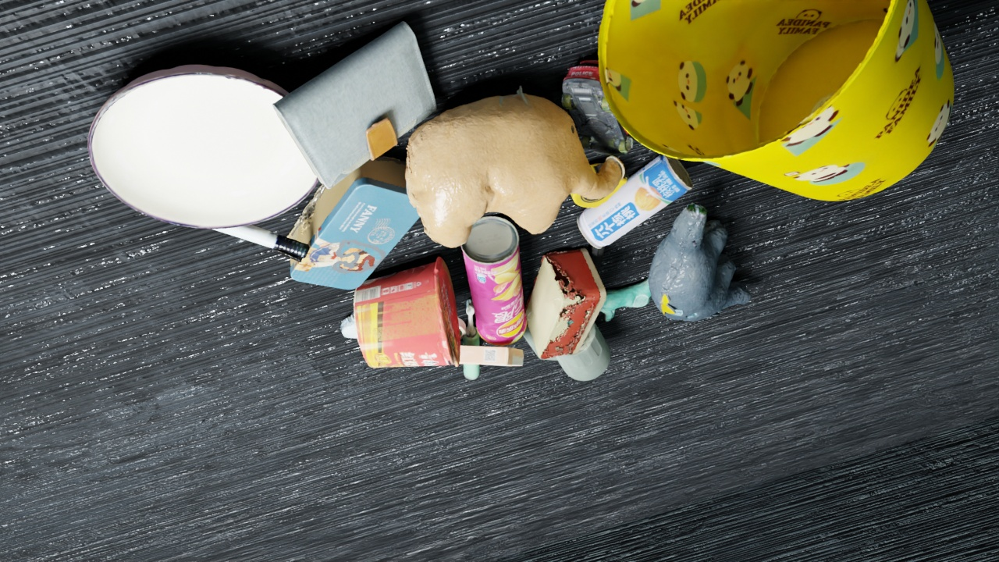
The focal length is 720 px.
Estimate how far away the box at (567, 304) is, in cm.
99.0
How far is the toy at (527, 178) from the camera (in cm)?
69.1
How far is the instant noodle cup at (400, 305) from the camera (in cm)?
88.7
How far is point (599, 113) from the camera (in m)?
0.684
